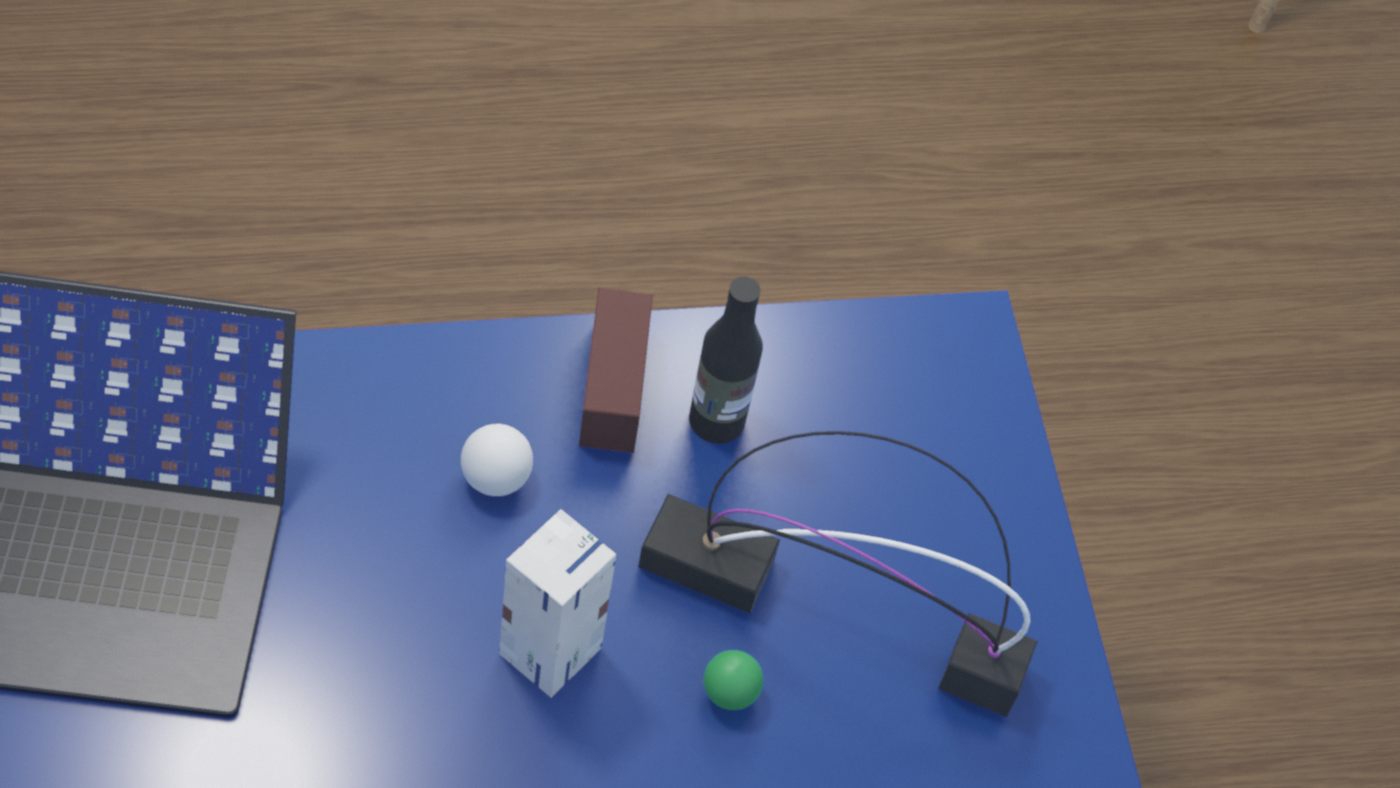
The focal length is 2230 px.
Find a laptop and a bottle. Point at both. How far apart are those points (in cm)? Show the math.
Laptop: at (137, 490), depth: about 218.2 cm
Bottle: at (728, 367), depth: about 218.4 cm
Gap across the image: about 59.2 cm
Depth gap = 218.4 - 218.2 = 0.2 cm
Straight-line distance = sqrt(gap across the image^2 + depth gap^2) = sqrt(59.2^2 + 0.2^2) = 59.2 cm
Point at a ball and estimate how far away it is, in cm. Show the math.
Position in the image: (496, 460)
Edges: (461, 460), (532, 460)
Span in the image = 532 - 461 = 71 px
Actual span: about 7.0 cm
Distance from the camera = focal length * actual span / span in the image = 2230 * 7.0 / 71 = 219.9 cm
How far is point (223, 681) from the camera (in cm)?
208.1
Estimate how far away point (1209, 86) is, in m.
3.616
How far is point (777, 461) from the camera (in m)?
2.296
